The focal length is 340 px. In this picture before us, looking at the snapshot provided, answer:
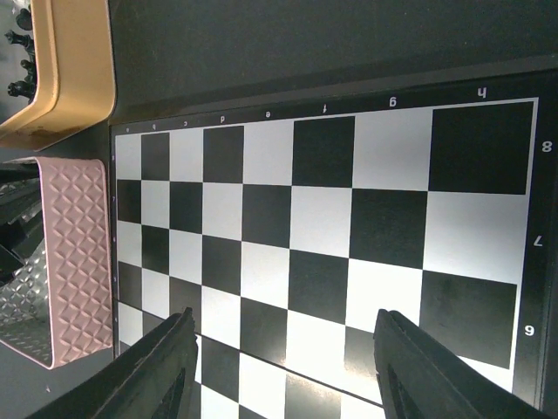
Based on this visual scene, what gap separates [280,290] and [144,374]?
11.8 centimetres

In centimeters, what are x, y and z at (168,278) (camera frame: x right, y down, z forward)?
(-7.2, 4.5, 22.8)

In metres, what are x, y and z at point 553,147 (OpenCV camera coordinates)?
(0.091, -0.021, 0.111)

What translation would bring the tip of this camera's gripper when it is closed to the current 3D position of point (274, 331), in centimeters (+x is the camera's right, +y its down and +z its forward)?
(-0.3, 3.0, 8.5)

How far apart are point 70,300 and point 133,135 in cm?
14.3

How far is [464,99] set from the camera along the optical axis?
125mm

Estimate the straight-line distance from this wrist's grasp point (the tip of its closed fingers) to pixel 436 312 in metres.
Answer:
0.073

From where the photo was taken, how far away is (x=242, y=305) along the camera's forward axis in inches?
7.55

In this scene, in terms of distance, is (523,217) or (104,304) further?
(104,304)

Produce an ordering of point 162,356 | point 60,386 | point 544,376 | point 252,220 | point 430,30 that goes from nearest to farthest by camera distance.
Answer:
point 162,356, point 544,376, point 430,30, point 252,220, point 60,386

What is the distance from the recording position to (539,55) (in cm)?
12.3

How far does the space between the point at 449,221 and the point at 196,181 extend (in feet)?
0.460

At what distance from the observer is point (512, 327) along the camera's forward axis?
12.0cm

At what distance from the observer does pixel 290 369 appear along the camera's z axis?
0.175 metres

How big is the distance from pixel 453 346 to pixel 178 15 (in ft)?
0.829

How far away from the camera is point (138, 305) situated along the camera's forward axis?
251mm

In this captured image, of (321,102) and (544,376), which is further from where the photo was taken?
(321,102)

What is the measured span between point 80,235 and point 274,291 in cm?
18.8

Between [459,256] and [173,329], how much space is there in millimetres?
106

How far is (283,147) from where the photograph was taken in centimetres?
17.0

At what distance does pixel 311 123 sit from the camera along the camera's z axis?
6.32 inches

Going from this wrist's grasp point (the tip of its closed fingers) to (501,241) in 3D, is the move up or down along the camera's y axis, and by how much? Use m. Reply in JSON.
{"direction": "up", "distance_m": 0.022}

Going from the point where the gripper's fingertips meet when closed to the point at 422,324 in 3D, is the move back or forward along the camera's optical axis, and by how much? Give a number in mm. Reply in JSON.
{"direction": "forward", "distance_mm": 42}

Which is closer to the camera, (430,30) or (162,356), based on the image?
(162,356)

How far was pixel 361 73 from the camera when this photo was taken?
0.529ft

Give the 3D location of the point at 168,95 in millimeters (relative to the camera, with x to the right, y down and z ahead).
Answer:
(-76, -82, 242)

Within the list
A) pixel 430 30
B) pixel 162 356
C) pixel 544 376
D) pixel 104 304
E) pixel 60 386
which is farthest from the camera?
pixel 60 386
